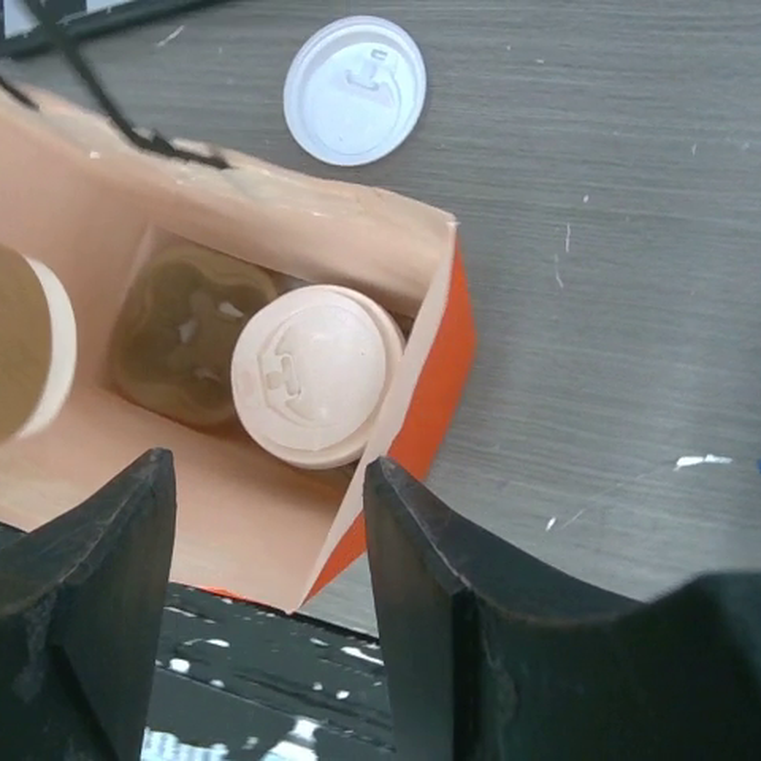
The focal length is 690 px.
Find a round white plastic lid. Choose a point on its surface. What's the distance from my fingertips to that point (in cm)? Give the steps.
Where the fingertips would meet: at (267, 472), depth ≈ 14.9 cm
Round white plastic lid: at (357, 70), depth ≈ 44.1 cm
Ahead = object depth − fingertip depth = 44.1 − 14.9 = 29.2 cm
Right of the fingertips ≈ 5.2 cm
Down from the fingertips ≈ -22.4 cm
Distance = √(ahead² + right² + down²) = √(29.2² + 5.2² + (-22.4)²) = 37.2 cm
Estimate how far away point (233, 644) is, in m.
0.46
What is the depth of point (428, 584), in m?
0.09
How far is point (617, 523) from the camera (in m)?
0.40
